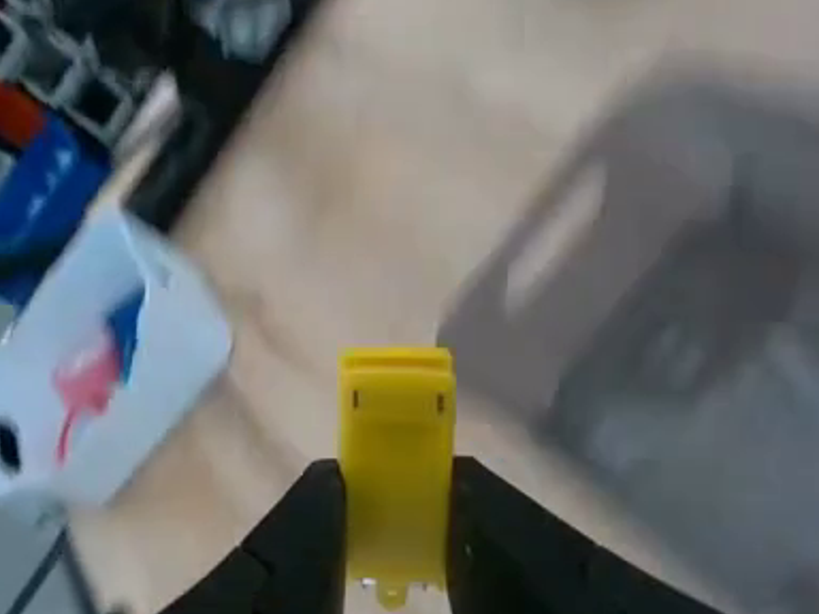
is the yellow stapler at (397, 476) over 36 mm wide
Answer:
No.
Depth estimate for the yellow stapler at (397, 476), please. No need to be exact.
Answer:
10 cm.
